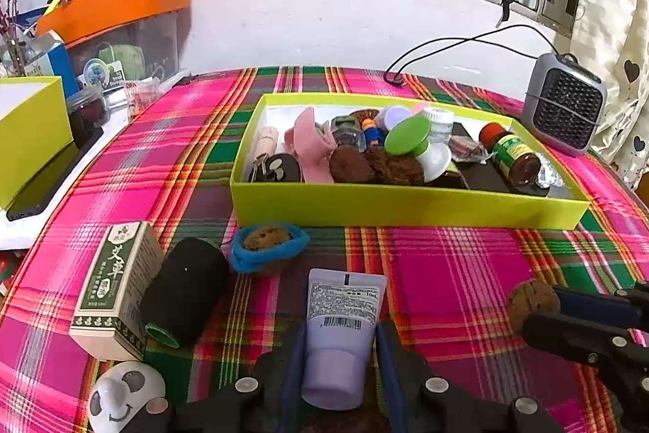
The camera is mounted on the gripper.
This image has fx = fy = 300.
Is the lavender tube too wide for the jaws at an opening of 5.7 cm?
no
The crowded lime tray located at <409, 209> is fixed in place; which horizontal direction should the green-printed box located at <117, 287> be shifted to reach it?
right
In the wrist camera's frame, what's the left/right, up/down and forward/back translation from the crowded lime tray located at <409, 209> to the plaid cloth located at <467, 287>?
right: 3.3 cm, down: 4.7 cm, back: 1.6 cm
For a robot that picked up the green-printed box located at <117, 287>, which way would it carry it to reach the lavender tube, left or right in the frame?
right
So in this shot, is the crowded lime tray located at <409, 209> right or left of the black roll?
right
Measured from the camera, is the green-printed box located at <117, 287> closer or farther than the plaid cloth located at <467, 287>?
closer
